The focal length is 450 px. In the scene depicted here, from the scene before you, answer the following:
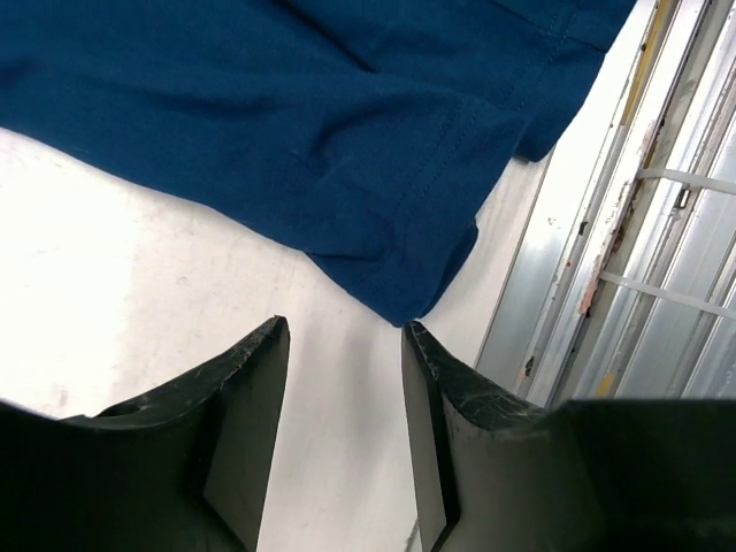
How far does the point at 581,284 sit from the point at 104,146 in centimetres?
21.5

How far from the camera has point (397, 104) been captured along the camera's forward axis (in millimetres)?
167

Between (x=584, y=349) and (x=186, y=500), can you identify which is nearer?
(x=186, y=500)

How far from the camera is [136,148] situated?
0.179 metres

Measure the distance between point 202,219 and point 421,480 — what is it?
13.7cm

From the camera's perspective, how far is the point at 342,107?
0.543 feet

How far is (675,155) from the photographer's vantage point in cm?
18.9

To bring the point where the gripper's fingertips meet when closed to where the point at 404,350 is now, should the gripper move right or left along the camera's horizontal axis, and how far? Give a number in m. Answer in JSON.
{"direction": "right", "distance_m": 0.020}

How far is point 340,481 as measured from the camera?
21.2 centimetres

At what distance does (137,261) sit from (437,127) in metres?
0.136

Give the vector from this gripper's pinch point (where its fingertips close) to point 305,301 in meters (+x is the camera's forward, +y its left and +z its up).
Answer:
(0.046, 0.018, 0.008)

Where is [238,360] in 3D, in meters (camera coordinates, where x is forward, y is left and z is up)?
(0.107, 0.029, -0.019)

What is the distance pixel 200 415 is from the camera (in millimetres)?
75

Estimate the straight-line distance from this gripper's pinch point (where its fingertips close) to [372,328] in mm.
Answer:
50

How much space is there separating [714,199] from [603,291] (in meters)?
0.058

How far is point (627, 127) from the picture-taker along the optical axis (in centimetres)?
19.7

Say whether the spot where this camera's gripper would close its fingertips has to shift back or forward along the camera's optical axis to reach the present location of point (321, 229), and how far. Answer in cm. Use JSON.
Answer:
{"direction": "forward", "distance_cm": 2.6}

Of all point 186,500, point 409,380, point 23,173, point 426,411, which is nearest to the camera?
point 186,500

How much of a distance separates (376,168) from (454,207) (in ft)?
0.109

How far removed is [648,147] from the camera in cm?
19.6

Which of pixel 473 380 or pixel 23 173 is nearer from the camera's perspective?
pixel 473 380

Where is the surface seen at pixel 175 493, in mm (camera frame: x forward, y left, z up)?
(65, 27, -31)

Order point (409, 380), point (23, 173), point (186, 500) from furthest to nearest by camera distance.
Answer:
point (23, 173) → point (409, 380) → point (186, 500)

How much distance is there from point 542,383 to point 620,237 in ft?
0.252

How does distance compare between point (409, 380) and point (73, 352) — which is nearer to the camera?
point (409, 380)

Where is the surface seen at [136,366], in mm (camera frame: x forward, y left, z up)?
(201, 100, -38)

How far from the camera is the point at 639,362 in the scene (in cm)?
20.4
